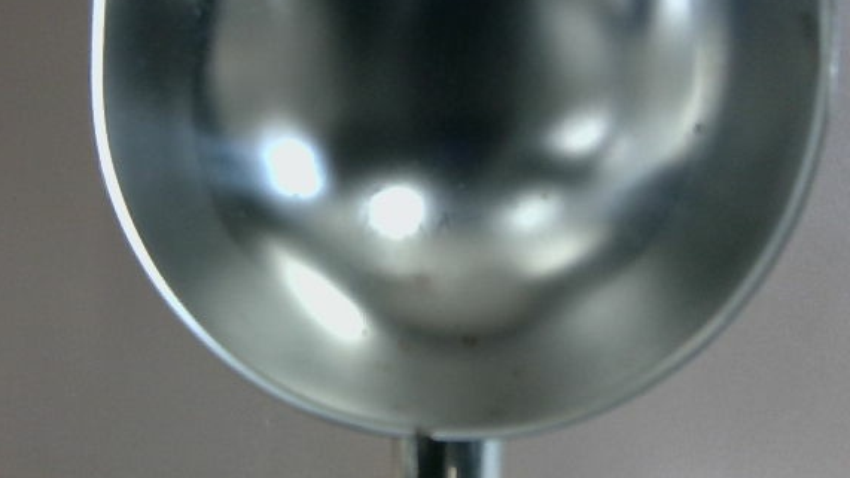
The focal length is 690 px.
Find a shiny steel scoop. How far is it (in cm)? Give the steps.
Pixel: (460, 76)
Opposite edges: (101, 156), (813, 156)
Size in the image = 813 - 101 = 712 px
Real size ≈ 10.5 cm
Depth = focal length · real size / size in the image = 690 · 10.5 / 712 = 10.2 cm
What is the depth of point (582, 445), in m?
0.387
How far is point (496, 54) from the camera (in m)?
0.112
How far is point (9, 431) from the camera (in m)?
0.346
